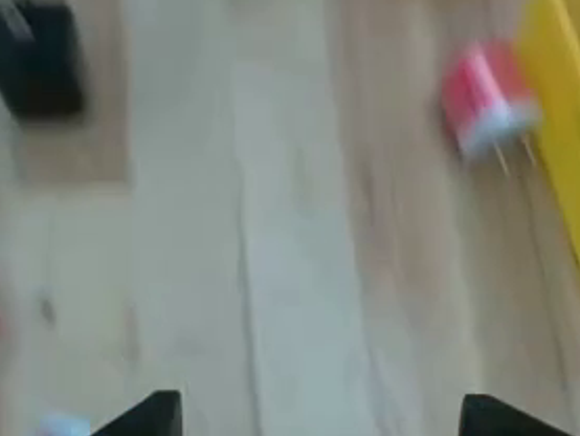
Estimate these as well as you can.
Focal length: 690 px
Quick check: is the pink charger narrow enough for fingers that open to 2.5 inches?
yep
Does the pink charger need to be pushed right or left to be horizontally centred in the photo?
left
